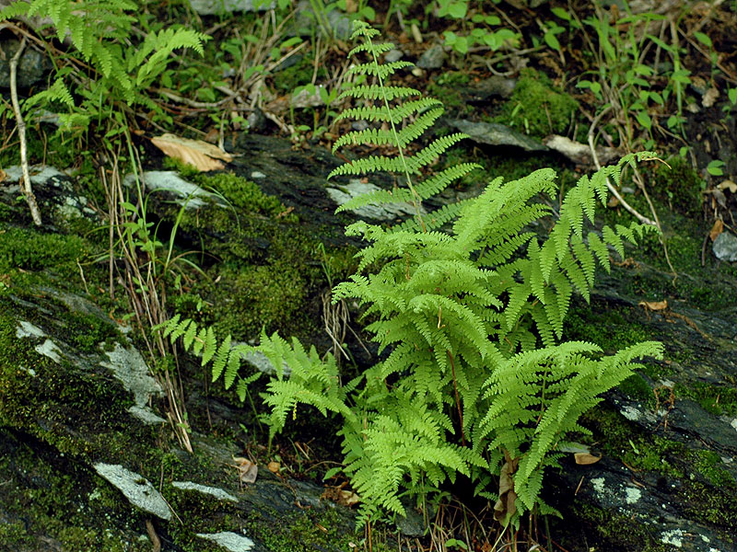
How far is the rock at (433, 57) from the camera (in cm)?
538.3
